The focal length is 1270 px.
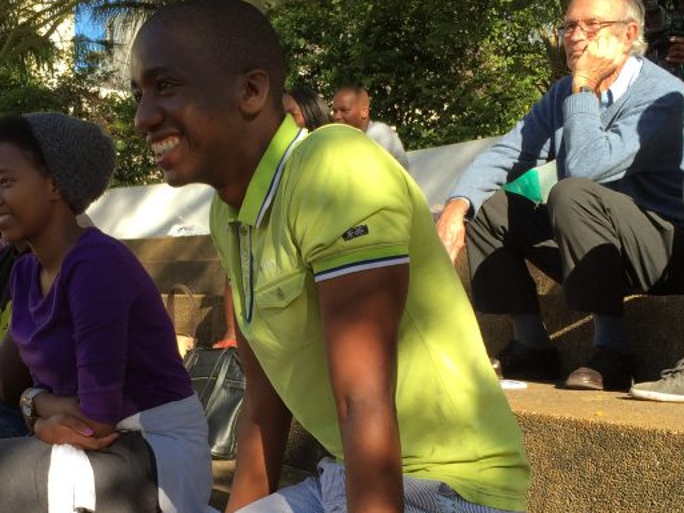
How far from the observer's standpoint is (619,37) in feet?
15.7

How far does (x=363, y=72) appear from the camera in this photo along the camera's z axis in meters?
10.2

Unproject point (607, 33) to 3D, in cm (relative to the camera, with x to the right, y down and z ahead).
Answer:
(97, -81, 477)

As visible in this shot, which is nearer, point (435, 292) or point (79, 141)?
point (435, 292)

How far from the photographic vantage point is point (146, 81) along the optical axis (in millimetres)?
2419

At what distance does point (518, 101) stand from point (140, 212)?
312 cm

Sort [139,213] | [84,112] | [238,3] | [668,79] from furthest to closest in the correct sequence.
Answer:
[84,112] → [139,213] → [668,79] → [238,3]

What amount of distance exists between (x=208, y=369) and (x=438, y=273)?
3083 mm

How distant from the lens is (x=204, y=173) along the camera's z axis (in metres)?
2.41

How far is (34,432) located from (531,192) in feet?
7.45

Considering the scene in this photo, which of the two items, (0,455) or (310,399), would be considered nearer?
(310,399)

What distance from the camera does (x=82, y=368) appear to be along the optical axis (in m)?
3.24

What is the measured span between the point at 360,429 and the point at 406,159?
561 cm

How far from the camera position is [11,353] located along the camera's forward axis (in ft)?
12.4

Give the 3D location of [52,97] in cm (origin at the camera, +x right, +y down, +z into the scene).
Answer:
(-405, -222, 1769)

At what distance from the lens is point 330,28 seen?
415 inches

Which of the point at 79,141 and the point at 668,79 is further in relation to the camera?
the point at 668,79

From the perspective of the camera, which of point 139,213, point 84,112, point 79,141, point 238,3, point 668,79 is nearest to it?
point 238,3

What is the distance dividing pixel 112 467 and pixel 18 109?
1356 cm

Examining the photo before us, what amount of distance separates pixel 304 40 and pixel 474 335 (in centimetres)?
871

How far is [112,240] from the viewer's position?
3.53m

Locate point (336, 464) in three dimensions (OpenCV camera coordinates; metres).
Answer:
(-0.01, 0.40, 2.41)

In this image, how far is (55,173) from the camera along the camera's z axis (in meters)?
3.66
